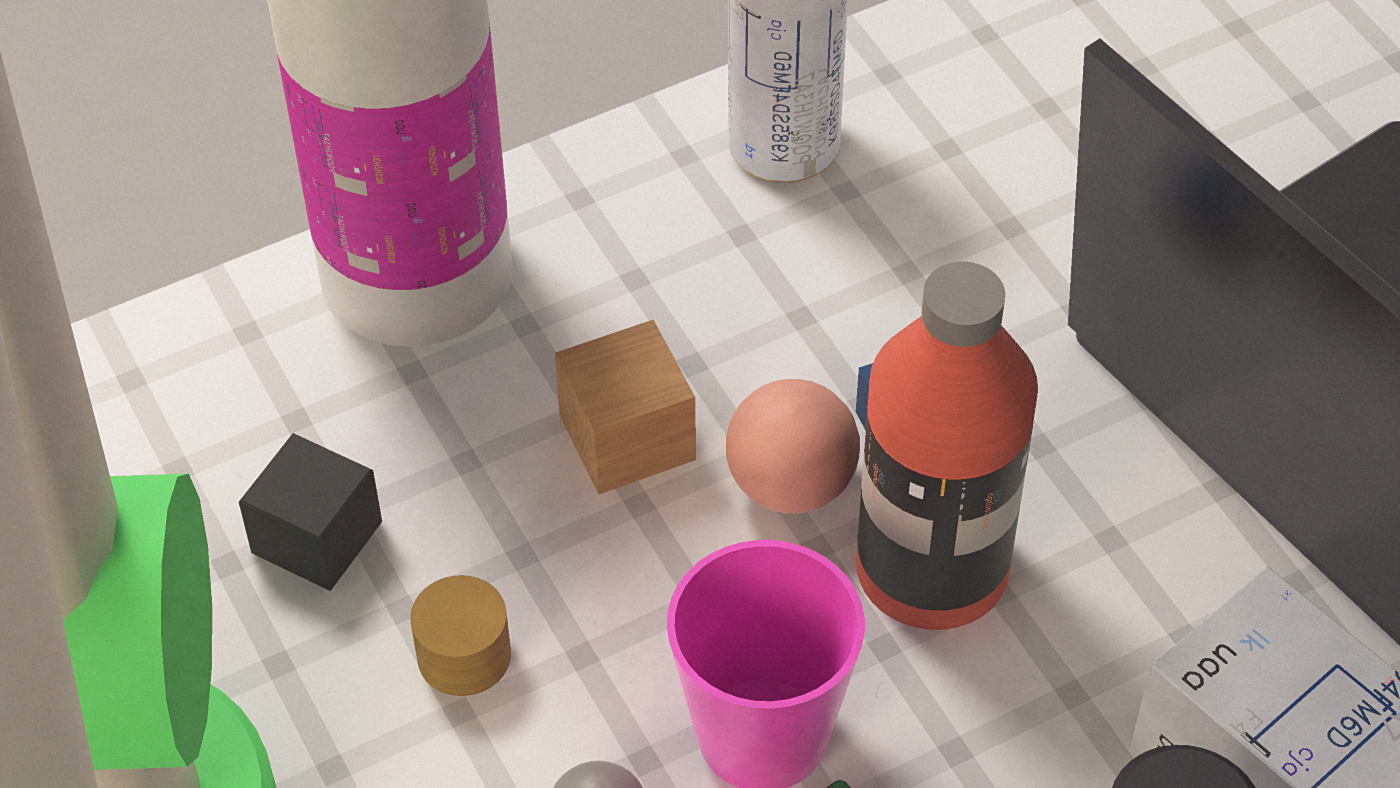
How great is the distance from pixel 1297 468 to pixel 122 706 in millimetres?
485

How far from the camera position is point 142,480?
90.2 centimetres

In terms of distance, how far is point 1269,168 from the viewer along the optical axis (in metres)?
1.256

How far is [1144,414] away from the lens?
117.0 cm

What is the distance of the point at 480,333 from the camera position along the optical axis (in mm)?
1199

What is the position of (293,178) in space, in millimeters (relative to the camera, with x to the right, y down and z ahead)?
(-377, -200, 2476)

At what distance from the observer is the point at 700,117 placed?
4.191 ft

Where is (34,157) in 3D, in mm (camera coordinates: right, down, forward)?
(-621, -221, 2493)

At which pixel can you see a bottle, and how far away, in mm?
(945,455), 1006 mm

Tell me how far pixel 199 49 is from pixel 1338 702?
5.858ft

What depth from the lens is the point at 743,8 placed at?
116.9 centimetres

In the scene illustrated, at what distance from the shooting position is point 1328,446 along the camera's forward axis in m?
1.050

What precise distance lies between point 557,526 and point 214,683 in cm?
15.7

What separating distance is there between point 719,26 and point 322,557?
156.4 centimetres

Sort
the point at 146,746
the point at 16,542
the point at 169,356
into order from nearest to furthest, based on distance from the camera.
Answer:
the point at 16,542 → the point at 146,746 → the point at 169,356

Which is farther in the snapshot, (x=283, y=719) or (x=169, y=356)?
(x=169, y=356)

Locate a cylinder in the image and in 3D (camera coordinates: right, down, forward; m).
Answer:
(461, 635), at (-0.095, 0.096, 1.068)

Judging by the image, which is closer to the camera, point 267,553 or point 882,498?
point 882,498

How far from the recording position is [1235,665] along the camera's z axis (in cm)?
101.6
